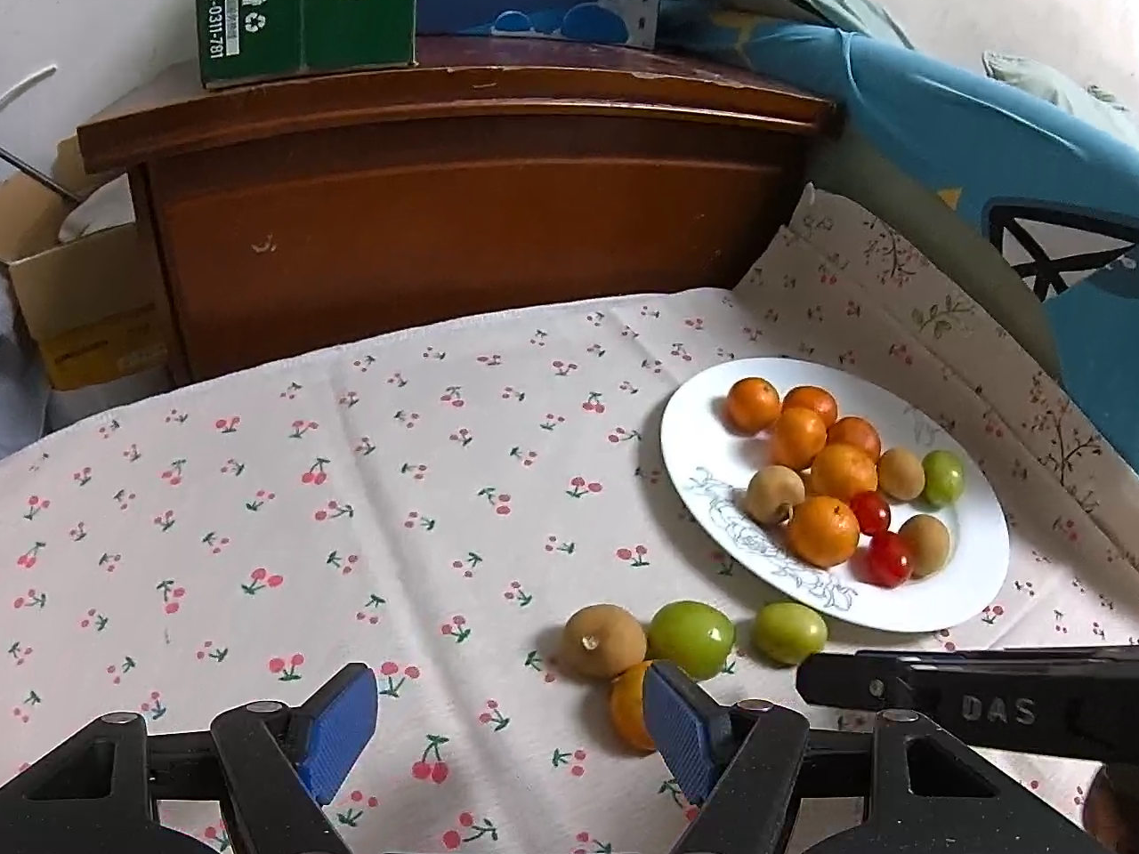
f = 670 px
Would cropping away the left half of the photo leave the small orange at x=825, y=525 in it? Yes
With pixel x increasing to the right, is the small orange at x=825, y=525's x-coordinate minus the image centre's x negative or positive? Positive
